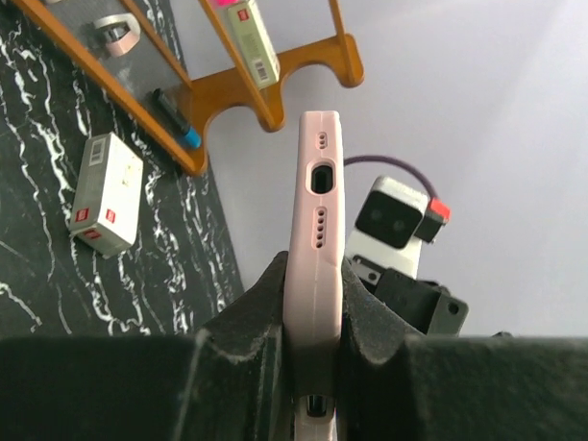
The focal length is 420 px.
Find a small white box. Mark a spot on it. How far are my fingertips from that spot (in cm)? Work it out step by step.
Where the fingertips would meet: pixel (312, 264), depth ≈ 14.9 cm
Small white box: pixel (110, 177), depth ≈ 40.7 cm
Forward = object depth - fingertip depth = 40.7 - 14.9 = 25.8 cm
Right of the fingertips ≈ -20.4 cm
Down from the fingertips ≈ -5.4 cm
Distance = sqrt(forward^2 + right^2 + down^2) = sqrt(25.8^2 + (-20.4)^2 + (-5.4)^2) = 33.3 cm
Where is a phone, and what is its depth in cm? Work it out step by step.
Location: (313, 282)
Edges: (285, 273), (341, 276)
Apparent size = sqrt((341 - 285)^2 + (276 - 273)^2) = 56 px
True size ≈ 1.3 cm
Distance = focal length * true size / apparent size = 420 * 1.3 / 56 = 9.8 cm
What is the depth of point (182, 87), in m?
0.68
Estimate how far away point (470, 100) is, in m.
0.74
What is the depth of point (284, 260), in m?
0.13
